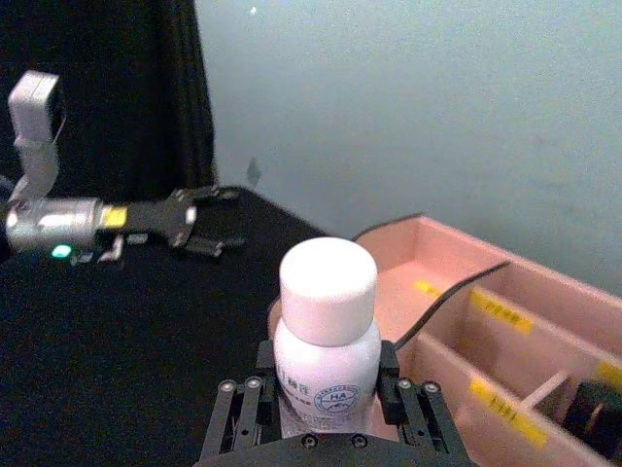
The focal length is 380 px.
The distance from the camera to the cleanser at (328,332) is 12.3 centimeters.
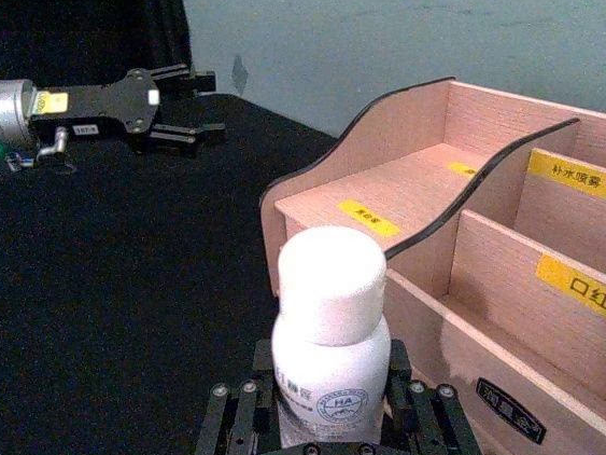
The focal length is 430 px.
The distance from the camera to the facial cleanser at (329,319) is 12.3 centimeters.
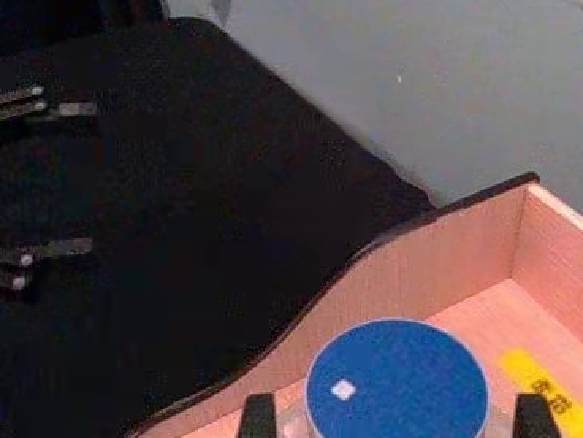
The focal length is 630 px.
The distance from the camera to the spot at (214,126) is 57.7 centimeters.
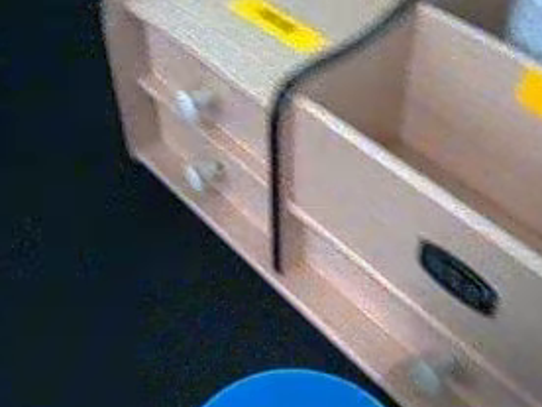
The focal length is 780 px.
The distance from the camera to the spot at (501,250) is 21.0 centimeters.
